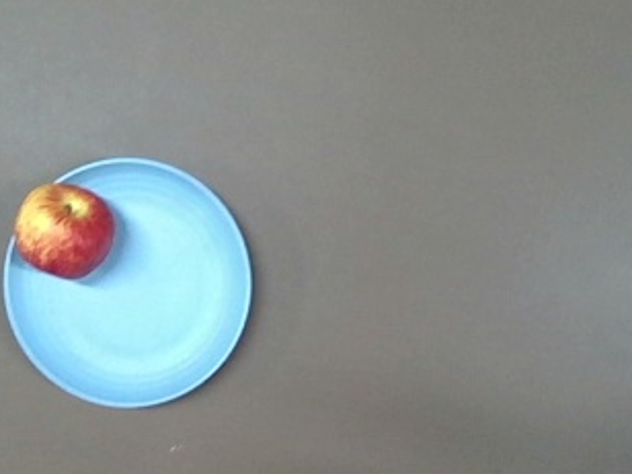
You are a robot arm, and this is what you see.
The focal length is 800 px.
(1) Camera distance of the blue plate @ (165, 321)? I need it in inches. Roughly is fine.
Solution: About 26 inches
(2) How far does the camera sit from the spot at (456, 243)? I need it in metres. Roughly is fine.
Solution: About 0.67 metres
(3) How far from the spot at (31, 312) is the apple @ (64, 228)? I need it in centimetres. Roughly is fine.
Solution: About 10 centimetres
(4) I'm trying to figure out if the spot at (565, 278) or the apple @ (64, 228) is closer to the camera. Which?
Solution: The apple @ (64, 228)
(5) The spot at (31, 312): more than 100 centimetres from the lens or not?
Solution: No
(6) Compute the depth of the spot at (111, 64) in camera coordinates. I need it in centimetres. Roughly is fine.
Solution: About 66 centimetres
